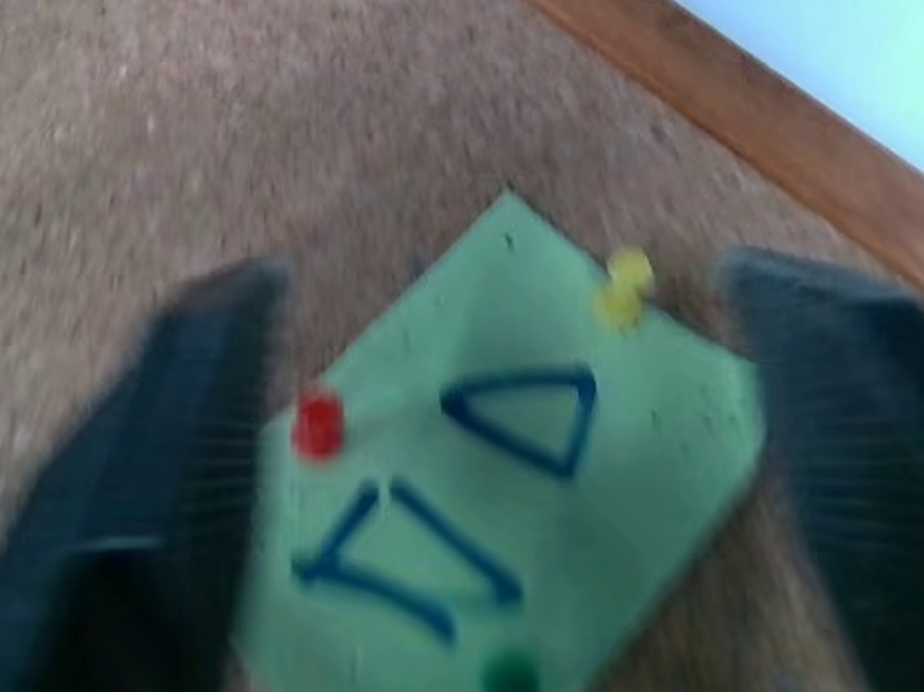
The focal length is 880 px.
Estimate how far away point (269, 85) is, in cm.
14.9
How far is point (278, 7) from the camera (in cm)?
15.7
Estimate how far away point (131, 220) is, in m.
0.136
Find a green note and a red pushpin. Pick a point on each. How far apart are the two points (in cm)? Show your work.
Green note: at (537, 466), depth ≈ 12.1 cm
Red pushpin: at (320, 406), depth ≈ 12.2 cm
Offset across the image ≈ 3.1 cm
Depth offset = 12.2 − 12.1 = 0.1 cm
Total distance = √(offset across the image² + depth offset²) = √(3.1² + 0.1²) = 3.1 cm
